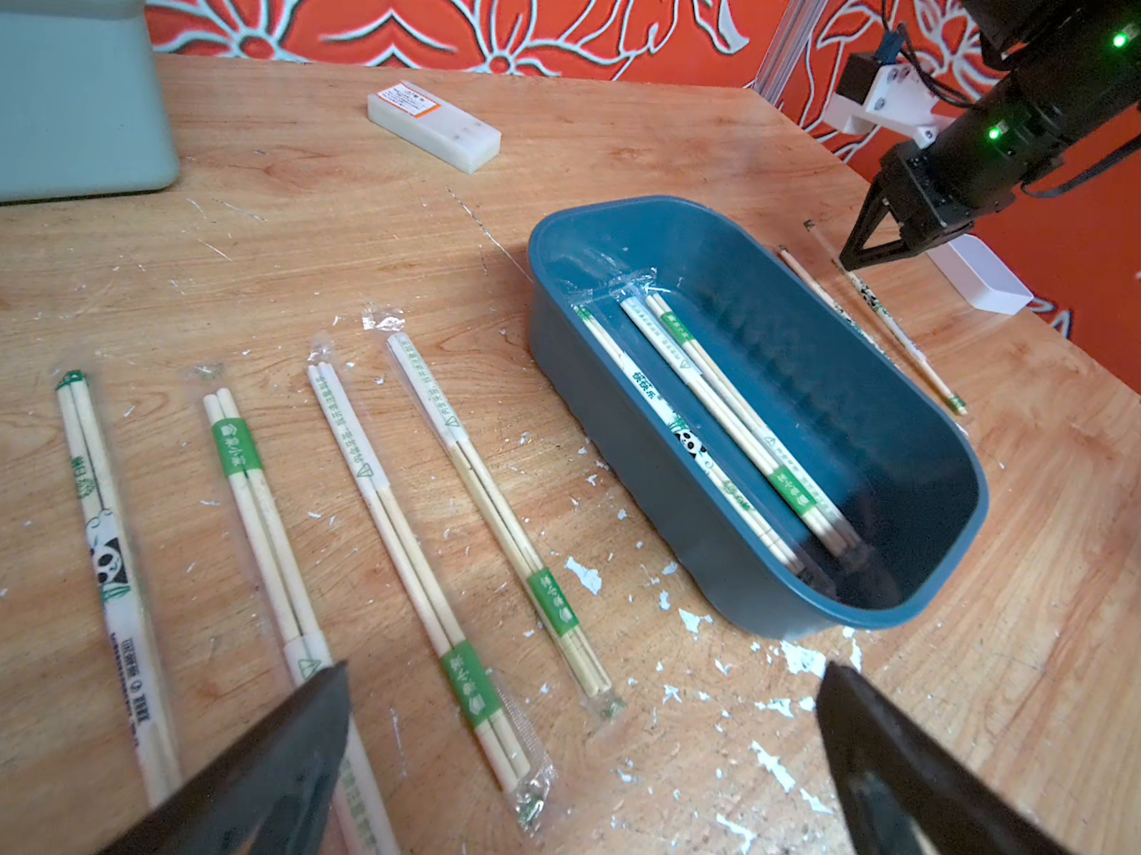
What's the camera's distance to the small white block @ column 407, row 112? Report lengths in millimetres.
381 mm

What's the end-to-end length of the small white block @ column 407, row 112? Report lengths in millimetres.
102 mm

